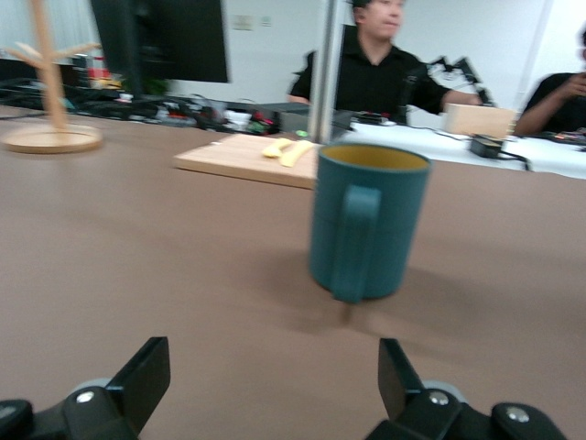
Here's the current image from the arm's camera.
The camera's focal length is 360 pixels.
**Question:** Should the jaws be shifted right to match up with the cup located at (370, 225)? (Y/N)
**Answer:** Y

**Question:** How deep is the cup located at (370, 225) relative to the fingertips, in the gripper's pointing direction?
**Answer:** 4.8 cm in the pointing direction.

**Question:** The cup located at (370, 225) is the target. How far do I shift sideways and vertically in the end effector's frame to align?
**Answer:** Move the gripper 5.4 cm right and 5.8 cm up.

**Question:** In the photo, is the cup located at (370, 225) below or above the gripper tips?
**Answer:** The cup located at (370, 225) appears above the gripper tips in the photo.

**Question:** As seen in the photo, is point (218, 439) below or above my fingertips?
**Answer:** Point (218, 439) appears below the fingertips in the photo.

